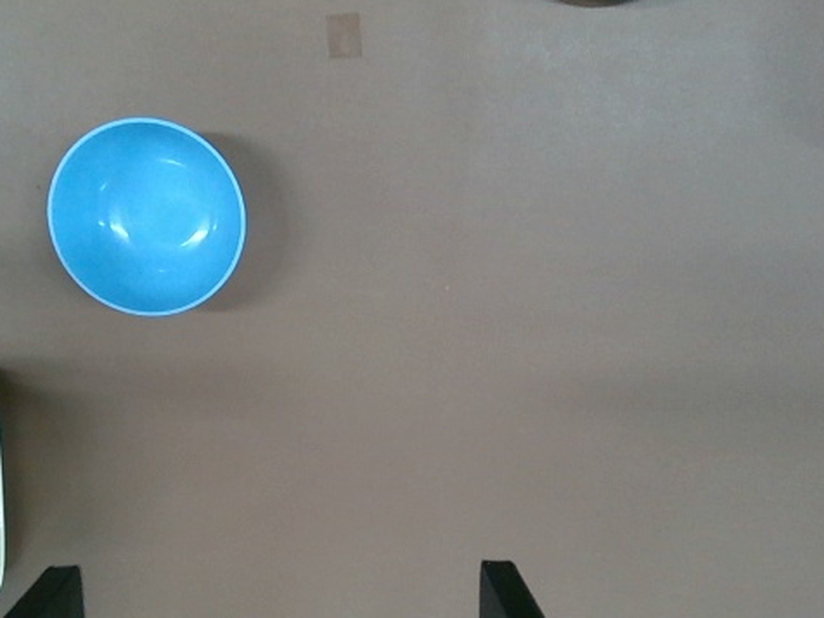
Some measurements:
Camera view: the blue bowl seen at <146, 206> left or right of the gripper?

Going by the photo, left.

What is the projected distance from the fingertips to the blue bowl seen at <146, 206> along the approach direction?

It's 343 millimetres.

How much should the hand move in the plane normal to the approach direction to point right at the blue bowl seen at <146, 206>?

Go 124 millimetres to the left and 118 millimetres up.

